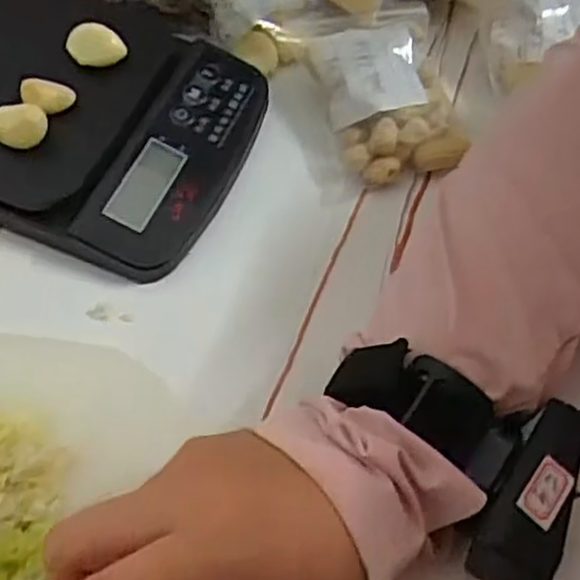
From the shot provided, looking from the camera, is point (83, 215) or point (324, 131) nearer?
point (83, 215)

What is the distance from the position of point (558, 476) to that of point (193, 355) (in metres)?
0.163

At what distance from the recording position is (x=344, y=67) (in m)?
0.377

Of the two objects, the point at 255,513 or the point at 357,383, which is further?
the point at 357,383

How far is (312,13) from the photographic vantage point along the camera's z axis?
1.318ft

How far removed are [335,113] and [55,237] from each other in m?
0.150

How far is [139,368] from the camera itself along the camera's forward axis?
0.331 m

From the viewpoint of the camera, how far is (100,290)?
0.347m

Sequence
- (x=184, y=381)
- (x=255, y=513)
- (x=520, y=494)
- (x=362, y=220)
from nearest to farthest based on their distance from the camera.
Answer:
1. (x=255, y=513)
2. (x=520, y=494)
3. (x=184, y=381)
4. (x=362, y=220)

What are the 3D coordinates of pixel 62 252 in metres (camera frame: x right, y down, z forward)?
(-0.108, -0.018, 0.355)

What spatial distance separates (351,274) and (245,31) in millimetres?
147

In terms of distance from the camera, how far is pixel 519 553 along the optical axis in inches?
10.20

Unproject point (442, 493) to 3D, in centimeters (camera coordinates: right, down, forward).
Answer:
(5.2, 6.9, 25.1)

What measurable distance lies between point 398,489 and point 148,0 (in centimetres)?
30.2

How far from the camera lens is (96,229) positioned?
1.121 ft

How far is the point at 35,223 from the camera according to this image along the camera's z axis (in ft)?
1.131

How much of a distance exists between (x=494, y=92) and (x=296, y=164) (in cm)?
12.1

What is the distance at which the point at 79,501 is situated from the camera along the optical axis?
30.1cm

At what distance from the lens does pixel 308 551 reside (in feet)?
0.745

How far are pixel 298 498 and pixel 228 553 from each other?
0.030 meters

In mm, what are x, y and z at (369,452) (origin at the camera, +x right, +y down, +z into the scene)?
(27, 55, 249)

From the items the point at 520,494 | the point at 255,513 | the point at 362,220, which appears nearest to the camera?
the point at 255,513

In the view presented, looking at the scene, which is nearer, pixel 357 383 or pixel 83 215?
pixel 357 383
